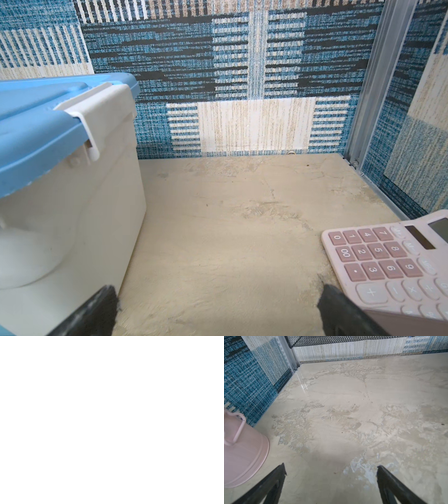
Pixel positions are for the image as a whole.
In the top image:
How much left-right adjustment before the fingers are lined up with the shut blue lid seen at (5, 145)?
Left: 9.0 cm.
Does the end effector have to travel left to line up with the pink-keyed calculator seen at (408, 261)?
No.
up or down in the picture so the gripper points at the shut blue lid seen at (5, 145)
Up.
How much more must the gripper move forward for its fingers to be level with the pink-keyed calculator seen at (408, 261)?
About 9.3 cm.
